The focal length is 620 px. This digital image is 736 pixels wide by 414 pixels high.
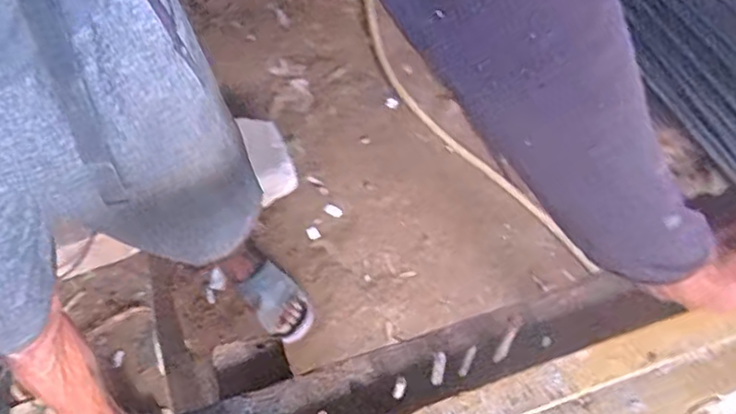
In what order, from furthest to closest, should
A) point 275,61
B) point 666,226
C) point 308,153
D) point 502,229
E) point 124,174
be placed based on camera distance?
1. point 275,61
2. point 308,153
3. point 502,229
4. point 124,174
5. point 666,226

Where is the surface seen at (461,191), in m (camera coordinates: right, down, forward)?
(0.232, -0.036, 1.567)

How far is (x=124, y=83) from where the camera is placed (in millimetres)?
562

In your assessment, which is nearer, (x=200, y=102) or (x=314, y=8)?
(x=200, y=102)

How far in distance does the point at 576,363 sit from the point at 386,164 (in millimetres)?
1262

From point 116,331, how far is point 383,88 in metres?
1.002

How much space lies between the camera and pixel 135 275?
1.368m

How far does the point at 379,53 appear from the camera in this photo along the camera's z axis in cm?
190.6

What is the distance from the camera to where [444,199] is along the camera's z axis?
1.553m

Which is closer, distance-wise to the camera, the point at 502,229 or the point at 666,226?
the point at 666,226

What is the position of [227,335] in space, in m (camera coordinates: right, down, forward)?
(-0.315, 0.287, 1.349)

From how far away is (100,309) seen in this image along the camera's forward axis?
1.344m

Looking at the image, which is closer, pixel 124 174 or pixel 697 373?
pixel 697 373

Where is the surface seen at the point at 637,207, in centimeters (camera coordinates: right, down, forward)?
(16.6, 0.2, 39.3)

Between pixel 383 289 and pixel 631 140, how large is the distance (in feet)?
3.352

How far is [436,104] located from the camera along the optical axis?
5.739 ft

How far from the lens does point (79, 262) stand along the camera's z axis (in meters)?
1.240

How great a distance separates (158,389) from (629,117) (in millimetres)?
1126

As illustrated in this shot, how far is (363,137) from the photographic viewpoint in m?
1.705

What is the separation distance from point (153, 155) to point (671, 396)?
0.513 metres

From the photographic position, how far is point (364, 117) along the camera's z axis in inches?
69.23

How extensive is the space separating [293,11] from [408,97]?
0.527 meters

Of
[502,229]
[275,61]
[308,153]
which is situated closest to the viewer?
[502,229]
